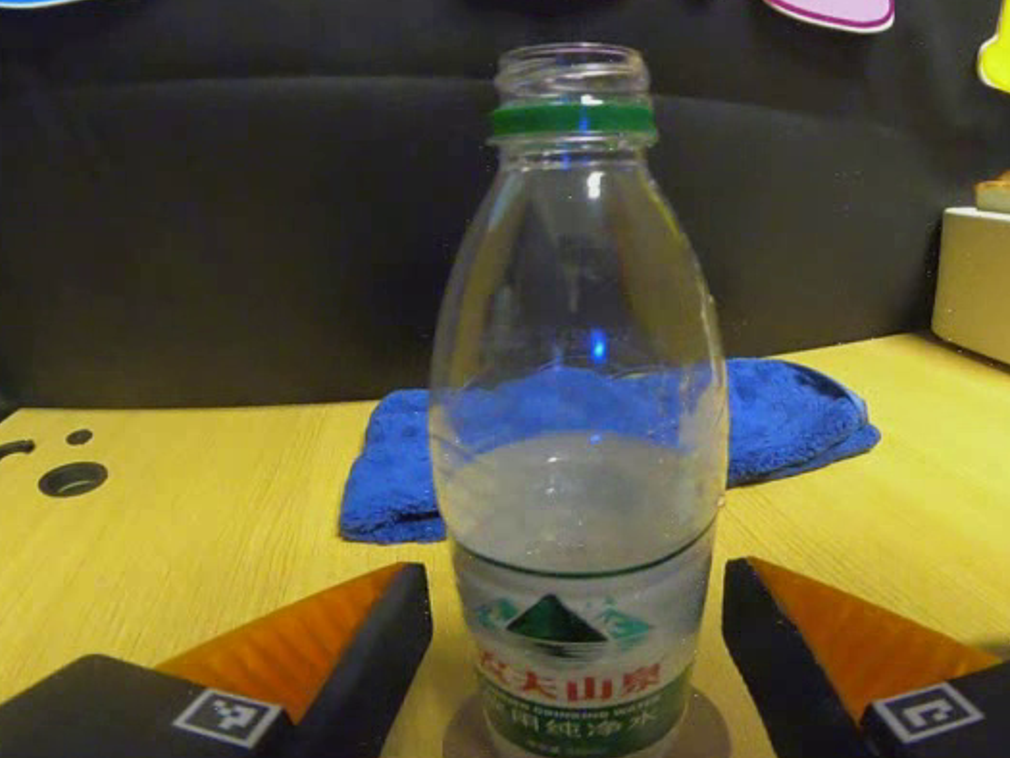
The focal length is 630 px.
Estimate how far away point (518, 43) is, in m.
0.363
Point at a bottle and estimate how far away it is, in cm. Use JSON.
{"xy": [578, 372], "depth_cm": 9.8}
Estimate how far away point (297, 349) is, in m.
0.401
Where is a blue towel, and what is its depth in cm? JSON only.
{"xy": [799, 426], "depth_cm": 36.3}
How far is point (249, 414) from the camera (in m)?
0.404
